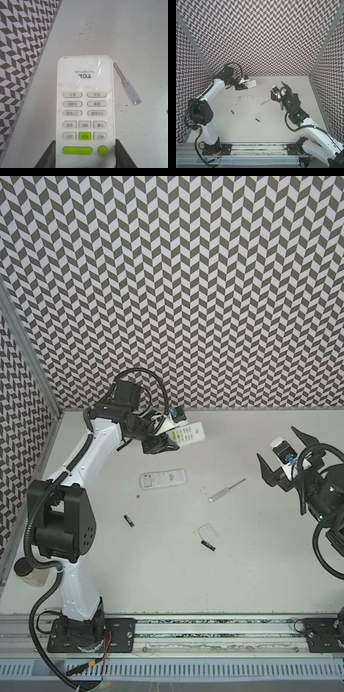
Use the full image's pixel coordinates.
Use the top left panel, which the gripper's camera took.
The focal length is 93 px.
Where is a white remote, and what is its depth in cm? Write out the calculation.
Position in the image: (85, 87)
Opposite edges: (56, 111), (114, 111)
Size in pixels = 114 - 56 = 58 px
Actual size: about 5.4 cm
Depth = focal length * actual size / size in pixels = 93 * 5.4 / 58 = 8.7 cm
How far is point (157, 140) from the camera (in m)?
0.24
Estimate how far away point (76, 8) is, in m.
0.45
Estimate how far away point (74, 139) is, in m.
0.08
